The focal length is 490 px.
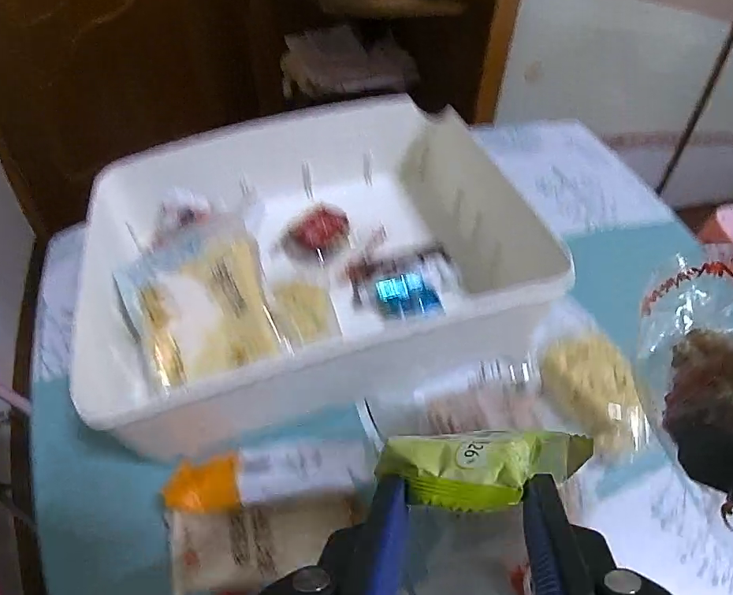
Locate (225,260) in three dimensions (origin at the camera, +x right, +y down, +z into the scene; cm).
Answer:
(-9.4, -2.6, 31.4)

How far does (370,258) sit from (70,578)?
0.334 meters

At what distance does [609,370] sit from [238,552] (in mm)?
269

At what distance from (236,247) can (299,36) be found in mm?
1144

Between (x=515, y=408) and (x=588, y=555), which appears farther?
(x=515, y=408)

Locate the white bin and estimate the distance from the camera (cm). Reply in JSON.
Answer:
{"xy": [161, 421], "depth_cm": 24.8}

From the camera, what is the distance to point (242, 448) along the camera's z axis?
0.293 metres

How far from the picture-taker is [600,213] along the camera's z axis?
452 mm

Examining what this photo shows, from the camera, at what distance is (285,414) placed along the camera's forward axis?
29.4 centimetres

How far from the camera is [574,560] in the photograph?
73 millimetres

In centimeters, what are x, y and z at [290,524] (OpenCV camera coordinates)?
(-4.8, 12.8, 25.7)

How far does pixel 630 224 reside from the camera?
1.450 ft

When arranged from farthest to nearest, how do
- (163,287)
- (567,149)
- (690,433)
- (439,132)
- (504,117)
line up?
1. (504,117)
2. (567,149)
3. (439,132)
4. (163,287)
5. (690,433)

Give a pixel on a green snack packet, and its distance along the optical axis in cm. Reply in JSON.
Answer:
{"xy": [481, 468], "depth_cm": 11.0}

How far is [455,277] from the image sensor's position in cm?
38.4

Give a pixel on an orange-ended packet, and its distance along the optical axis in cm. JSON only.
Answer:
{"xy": [209, 481], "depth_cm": 25.4}

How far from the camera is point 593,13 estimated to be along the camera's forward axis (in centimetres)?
82.6

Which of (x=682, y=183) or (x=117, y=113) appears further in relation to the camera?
(x=682, y=183)

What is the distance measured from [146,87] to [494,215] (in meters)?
1.291

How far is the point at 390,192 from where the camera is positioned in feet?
1.512
